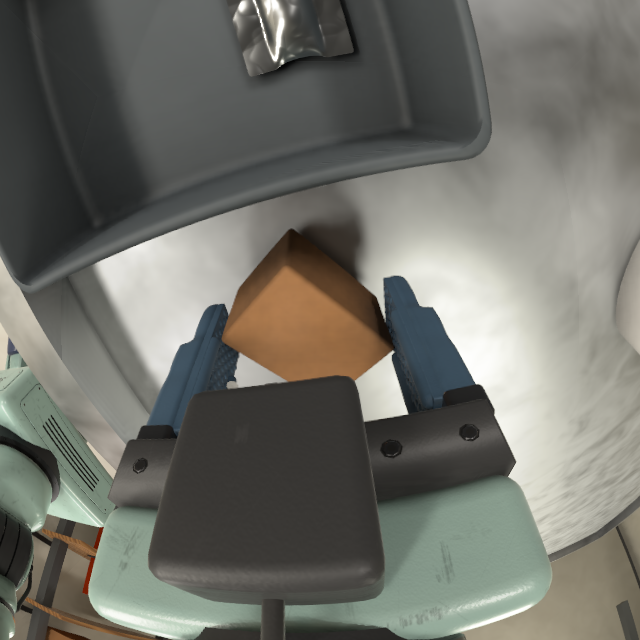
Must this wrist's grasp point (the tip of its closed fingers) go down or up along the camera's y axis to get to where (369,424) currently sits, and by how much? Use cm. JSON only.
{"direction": "down", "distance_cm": 2.6}

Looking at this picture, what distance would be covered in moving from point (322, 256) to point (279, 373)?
57 mm

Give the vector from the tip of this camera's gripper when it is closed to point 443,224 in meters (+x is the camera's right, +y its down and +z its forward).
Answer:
(0.071, -0.048, 0.003)

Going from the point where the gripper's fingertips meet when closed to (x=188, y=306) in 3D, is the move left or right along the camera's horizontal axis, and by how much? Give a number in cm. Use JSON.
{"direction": "left", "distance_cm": 7.1}

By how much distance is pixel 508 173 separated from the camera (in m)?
0.144

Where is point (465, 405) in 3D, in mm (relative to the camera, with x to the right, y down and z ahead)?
(34, 20, 71)

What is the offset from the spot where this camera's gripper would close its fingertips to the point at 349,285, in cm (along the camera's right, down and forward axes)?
(2.0, -1.3, -0.7)

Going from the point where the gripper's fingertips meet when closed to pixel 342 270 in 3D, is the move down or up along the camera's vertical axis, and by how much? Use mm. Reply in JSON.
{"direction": "up", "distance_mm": 22}

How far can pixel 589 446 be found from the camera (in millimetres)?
330

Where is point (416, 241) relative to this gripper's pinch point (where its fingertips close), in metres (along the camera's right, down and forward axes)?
(0.057, -0.039, 0.008)

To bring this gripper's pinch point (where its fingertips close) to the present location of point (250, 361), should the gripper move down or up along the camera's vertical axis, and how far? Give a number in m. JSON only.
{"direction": "down", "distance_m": 0.030}

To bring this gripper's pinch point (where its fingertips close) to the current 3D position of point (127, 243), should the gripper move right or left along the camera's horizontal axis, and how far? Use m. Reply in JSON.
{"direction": "left", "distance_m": 0.054}

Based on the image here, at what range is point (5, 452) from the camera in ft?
0.905

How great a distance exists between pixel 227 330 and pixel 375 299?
3.04 inches

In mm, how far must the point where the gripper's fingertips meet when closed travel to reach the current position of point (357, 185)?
67

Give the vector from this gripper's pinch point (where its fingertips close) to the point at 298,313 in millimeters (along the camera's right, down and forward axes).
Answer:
(-2, 0, -32)

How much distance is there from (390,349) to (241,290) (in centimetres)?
7.5

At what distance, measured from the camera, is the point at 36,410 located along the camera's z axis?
33.9cm

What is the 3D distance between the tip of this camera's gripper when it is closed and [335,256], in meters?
0.036

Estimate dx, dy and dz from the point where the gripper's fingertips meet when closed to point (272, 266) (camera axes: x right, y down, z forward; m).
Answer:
(-0.013, -0.019, -0.028)
